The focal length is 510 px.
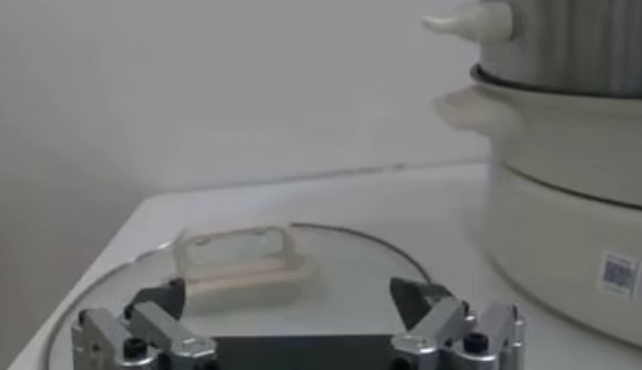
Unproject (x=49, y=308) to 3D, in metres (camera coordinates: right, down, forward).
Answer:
(-0.398, 0.181, 0.714)

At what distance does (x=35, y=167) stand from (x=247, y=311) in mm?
432

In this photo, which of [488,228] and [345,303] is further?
[488,228]

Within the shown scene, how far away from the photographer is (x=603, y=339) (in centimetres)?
33.0

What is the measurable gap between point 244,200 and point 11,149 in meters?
0.321

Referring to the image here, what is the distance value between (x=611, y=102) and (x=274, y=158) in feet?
1.427

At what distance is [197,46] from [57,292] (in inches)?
16.21

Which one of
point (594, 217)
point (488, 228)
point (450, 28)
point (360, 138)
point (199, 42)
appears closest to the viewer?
point (594, 217)

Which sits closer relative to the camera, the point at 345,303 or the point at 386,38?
the point at 345,303

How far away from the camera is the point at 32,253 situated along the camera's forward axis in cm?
68.3

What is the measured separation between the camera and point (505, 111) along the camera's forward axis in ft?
1.095

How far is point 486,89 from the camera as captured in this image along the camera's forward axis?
354 millimetres

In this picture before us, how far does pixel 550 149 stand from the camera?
1.040 ft

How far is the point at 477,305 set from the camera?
37.3 centimetres

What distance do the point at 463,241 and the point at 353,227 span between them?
0.340ft

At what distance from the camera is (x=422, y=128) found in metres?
0.652

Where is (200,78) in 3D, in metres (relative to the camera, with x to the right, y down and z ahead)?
(-0.148, -0.130, 0.615)

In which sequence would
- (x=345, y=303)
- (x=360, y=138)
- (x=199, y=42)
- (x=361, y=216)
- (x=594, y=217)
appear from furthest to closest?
1. (x=360, y=138)
2. (x=199, y=42)
3. (x=361, y=216)
4. (x=345, y=303)
5. (x=594, y=217)

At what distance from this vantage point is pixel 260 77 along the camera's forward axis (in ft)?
2.031

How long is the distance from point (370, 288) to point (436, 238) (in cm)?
10.2

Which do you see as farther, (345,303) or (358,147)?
(358,147)

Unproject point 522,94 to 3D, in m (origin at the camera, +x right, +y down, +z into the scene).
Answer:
(0.119, -0.054, 0.318)

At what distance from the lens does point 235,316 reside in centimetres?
37.6
